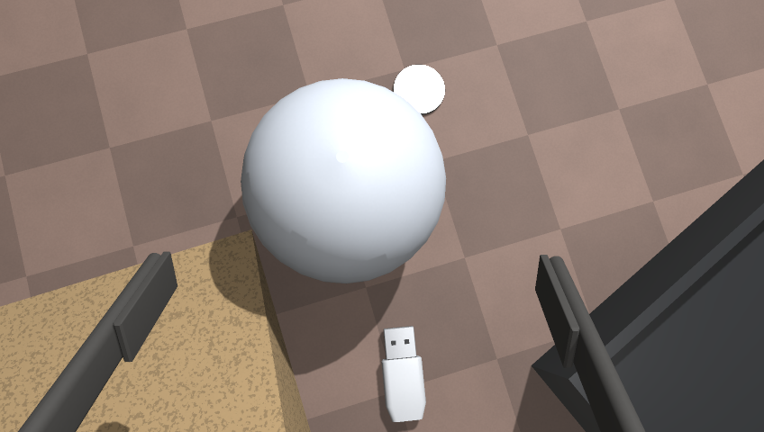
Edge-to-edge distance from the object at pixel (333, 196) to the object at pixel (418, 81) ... 2 cm
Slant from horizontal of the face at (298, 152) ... 23 deg
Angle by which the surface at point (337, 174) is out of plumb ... 80 deg
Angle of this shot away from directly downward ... 9 deg
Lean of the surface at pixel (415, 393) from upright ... 89 deg
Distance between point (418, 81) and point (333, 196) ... 10 cm
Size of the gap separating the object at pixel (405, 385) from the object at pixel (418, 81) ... 9 cm
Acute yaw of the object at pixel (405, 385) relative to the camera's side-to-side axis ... 85 deg
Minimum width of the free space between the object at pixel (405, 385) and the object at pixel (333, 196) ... 3 cm
